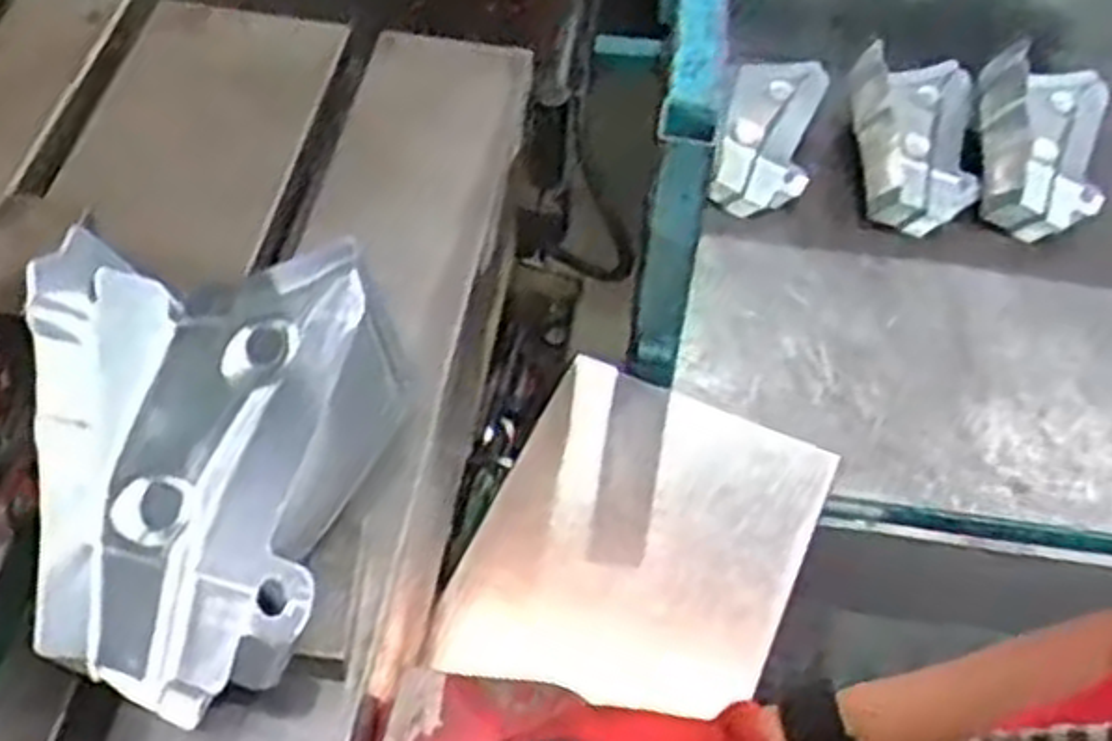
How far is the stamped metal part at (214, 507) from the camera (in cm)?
61.3
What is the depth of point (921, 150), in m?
1.390
